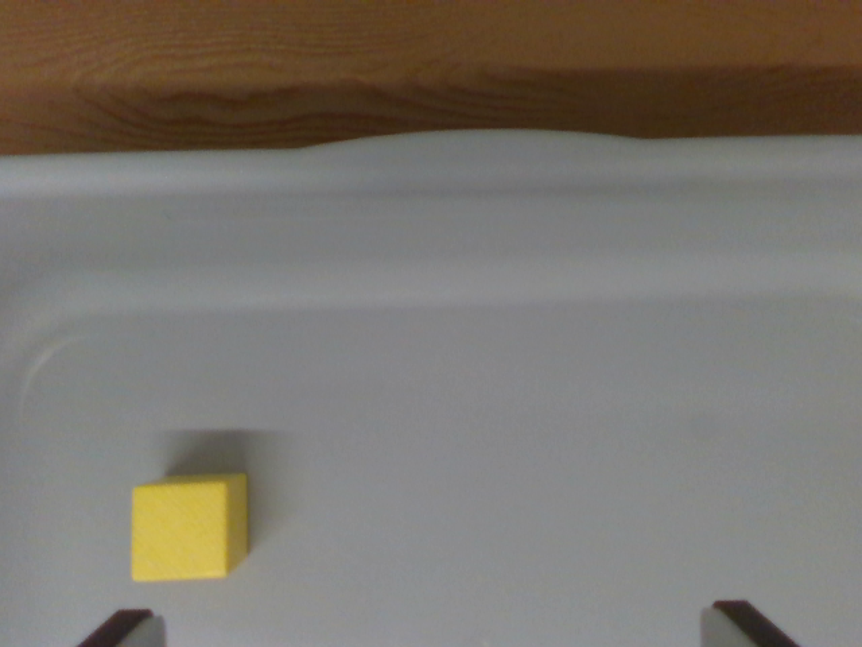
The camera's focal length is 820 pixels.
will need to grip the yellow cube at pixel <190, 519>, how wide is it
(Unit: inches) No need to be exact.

The yellow cube at pixel <190, 519>: about 2 inches.

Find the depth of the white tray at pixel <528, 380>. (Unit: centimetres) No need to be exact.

44 centimetres or so.

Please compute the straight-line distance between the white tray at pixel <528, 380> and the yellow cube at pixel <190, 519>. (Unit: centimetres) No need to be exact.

I get 18 centimetres.

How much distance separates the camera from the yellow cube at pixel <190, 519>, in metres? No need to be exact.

I'd estimate 0.38 metres.

